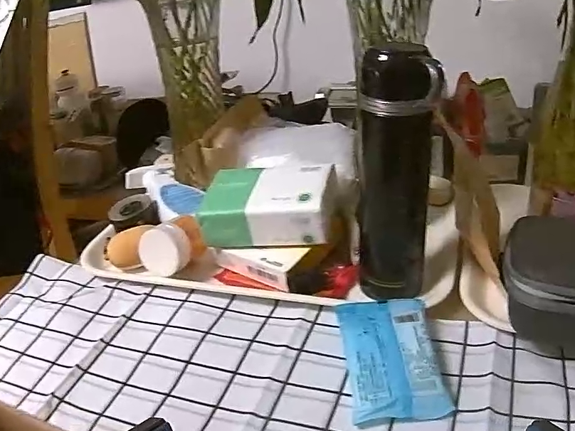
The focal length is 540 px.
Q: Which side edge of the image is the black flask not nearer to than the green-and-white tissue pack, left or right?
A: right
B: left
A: B
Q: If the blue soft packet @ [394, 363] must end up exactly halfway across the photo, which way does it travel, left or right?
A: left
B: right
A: A
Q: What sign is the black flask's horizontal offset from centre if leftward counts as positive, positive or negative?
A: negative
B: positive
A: A
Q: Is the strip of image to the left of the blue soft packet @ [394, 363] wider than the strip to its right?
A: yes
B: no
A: A
